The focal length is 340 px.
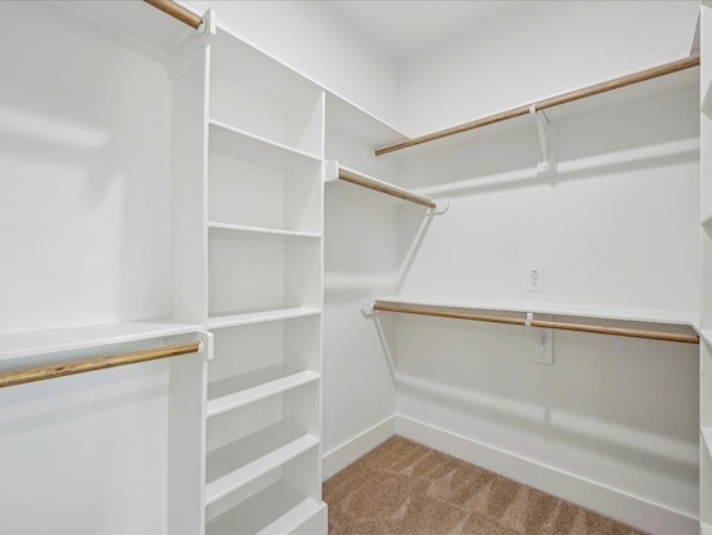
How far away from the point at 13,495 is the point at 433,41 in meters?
2.92

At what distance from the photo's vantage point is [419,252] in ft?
7.69

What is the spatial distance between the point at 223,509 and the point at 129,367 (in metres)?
0.76

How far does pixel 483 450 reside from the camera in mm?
2018

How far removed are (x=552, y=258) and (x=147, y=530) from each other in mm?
2148

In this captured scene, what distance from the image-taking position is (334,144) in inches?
78.9

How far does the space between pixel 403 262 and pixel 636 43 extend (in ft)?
5.40

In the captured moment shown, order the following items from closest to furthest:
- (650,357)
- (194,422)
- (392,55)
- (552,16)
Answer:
1. (194,422)
2. (650,357)
3. (552,16)
4. (392,55)

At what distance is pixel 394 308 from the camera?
6.78 ft

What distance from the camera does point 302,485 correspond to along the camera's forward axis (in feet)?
5.16

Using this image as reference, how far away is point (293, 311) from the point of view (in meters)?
1.51

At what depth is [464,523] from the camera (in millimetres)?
1574

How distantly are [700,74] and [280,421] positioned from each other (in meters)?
2.23

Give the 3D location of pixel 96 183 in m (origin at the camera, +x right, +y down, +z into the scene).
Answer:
(-0.86, -0.28, 1.14)

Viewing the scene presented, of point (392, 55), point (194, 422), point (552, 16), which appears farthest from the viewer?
point (392, 55)

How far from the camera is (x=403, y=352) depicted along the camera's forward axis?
2411 mm

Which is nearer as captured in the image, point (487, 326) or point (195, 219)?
point (195, 219)

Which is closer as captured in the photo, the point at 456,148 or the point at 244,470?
the point at 244,470

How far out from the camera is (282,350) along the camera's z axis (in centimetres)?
171

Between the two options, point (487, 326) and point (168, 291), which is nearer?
point (168, 291)

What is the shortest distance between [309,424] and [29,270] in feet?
3.84

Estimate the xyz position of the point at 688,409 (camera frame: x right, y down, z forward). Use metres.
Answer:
(1.45, 0.62, 1.47)

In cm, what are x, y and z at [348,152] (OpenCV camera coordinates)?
(-4, -70, 208)
